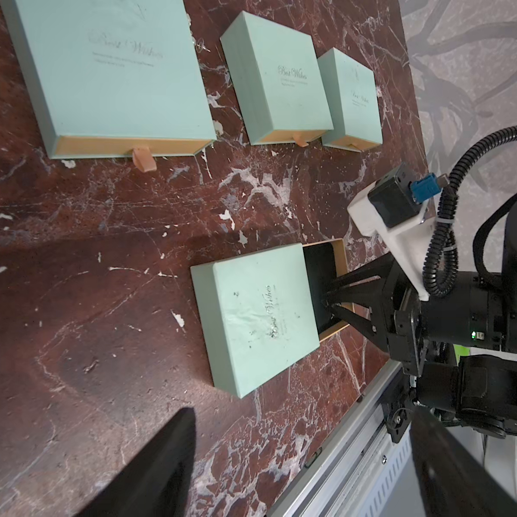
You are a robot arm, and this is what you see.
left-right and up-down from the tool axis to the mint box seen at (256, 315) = left 1 inch, then down 2 inches
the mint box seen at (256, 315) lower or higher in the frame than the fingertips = higher
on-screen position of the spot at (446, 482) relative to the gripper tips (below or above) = below
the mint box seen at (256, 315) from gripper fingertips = 5 inches
